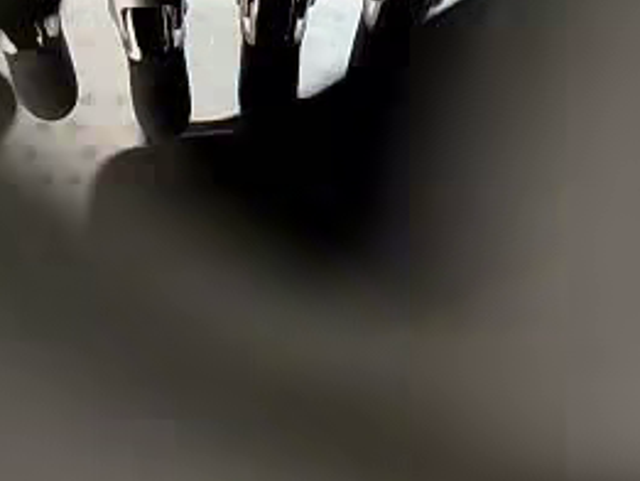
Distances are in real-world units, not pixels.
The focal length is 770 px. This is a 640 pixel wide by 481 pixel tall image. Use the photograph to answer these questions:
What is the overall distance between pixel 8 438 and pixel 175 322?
0.01 metres

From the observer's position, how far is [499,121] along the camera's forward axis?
0.259ft

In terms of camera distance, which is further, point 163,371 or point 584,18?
point 584,18

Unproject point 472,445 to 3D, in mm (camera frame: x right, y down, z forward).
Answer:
(10, 13, 51)

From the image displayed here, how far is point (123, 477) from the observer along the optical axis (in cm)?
4.2

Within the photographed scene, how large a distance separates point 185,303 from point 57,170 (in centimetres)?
4.0

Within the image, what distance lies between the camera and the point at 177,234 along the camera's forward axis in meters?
0.05

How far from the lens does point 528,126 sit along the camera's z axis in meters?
0.07

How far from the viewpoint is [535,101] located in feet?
0.25

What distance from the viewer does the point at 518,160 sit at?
0.237 ft

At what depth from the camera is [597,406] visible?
4.8cm

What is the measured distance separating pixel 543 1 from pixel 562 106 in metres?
0.06

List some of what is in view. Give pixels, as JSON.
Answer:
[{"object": "dark cloth", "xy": [278, 192]}, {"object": "basket wall", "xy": [60, 143]}]

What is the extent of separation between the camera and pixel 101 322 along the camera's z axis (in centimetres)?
4.6

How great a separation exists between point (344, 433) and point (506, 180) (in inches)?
1.54

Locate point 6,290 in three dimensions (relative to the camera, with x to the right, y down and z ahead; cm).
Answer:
(-1.8, 0.3, 4.3)

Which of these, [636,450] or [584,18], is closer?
[636,450]
